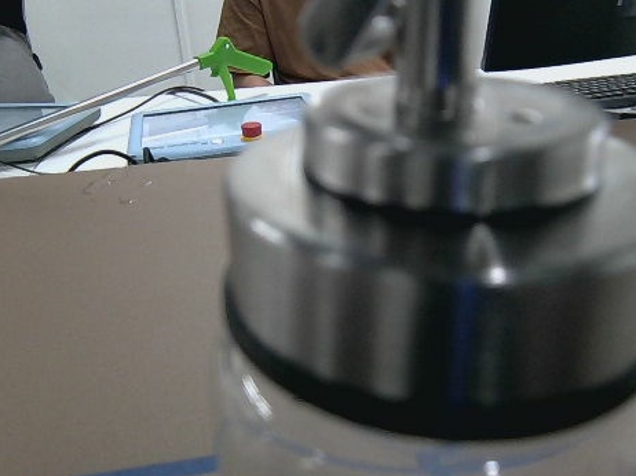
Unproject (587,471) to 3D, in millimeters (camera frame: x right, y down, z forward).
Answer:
(114, 99, 265)

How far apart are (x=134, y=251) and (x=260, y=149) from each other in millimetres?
122

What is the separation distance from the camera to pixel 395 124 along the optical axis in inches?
13.67

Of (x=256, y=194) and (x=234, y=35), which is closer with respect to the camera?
(x=256, y=194)

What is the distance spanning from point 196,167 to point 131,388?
0.325 m

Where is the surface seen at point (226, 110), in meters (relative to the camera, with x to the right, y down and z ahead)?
(-0.150, -0.210, 1.059)

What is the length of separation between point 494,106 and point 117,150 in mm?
690

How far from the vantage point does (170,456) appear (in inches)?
11.49

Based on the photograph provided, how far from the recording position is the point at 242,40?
1520mm

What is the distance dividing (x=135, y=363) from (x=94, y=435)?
53mm

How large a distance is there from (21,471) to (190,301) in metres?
0.142

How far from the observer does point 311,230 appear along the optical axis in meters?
0.306

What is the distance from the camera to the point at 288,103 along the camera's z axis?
107.7 centimetres

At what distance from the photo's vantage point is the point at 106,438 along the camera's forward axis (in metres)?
0.305

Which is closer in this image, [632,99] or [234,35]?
[632,99]

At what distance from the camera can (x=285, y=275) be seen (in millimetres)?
298

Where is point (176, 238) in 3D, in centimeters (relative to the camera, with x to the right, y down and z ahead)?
(-10.6, 0.1, 48.6)

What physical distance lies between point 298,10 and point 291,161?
1202 millimetres

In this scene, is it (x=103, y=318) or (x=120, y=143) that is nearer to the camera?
(x=103, y=318)

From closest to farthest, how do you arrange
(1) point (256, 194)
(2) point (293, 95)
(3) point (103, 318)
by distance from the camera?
(1) point (256, 194)
(3) point (103, 318)
(2) point (293, 95)

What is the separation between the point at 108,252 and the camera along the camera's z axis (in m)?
0.474

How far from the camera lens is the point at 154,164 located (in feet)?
2.079

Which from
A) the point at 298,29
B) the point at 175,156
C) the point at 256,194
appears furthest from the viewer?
the point at 298,29
